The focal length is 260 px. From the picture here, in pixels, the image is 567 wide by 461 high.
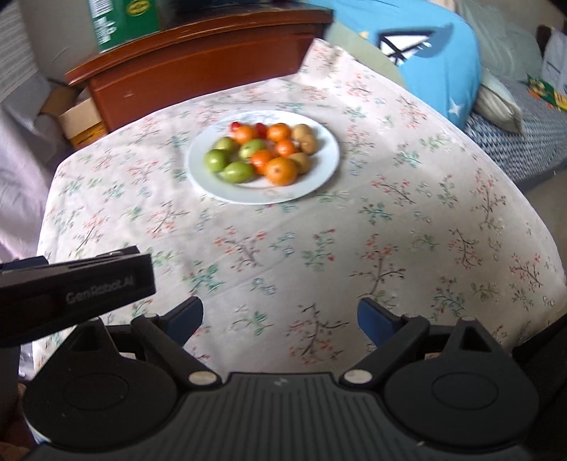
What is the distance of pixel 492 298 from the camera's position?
0.728 ft

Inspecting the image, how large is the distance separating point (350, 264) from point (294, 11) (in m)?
0.44

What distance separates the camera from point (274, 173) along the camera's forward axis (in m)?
0.29

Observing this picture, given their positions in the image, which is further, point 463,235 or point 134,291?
point 463,235

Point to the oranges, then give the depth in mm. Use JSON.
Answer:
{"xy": [280, 171], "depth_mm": 289}

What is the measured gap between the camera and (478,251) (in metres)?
0.26

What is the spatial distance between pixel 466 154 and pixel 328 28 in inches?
14.37

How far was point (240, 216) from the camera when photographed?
29.7 cm

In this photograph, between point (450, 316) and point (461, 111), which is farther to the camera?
point (461, 111)

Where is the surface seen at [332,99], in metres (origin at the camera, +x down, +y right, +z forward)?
(-0.260, 0.099, 0.439)

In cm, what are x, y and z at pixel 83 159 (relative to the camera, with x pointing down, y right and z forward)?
(-15.0, -37.3, 38.2)

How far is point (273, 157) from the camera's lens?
1.021 feet

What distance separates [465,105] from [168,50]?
46.8 centimetres

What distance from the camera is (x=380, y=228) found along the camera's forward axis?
0.28m

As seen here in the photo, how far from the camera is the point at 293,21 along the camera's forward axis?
35.9cm

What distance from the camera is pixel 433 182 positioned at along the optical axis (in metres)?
0.32

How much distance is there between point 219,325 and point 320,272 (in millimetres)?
109

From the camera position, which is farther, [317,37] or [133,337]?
[317,37]
